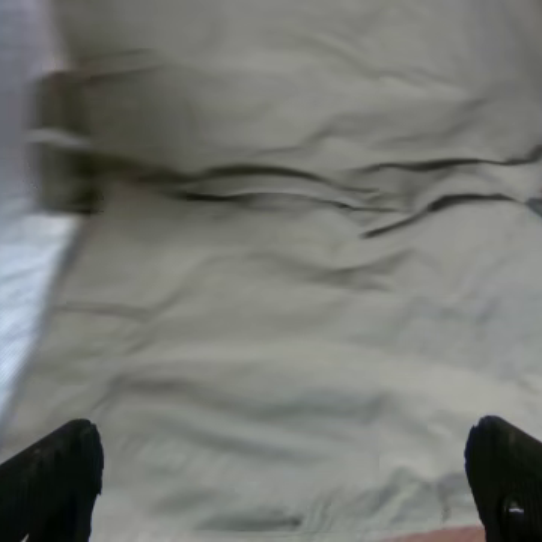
For the fingers to line up with the cloth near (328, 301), the hand should shift 28 millimetres right.
Only counting the approach direction, the cloth is forward of the fingertip plane by 214 millimetres.
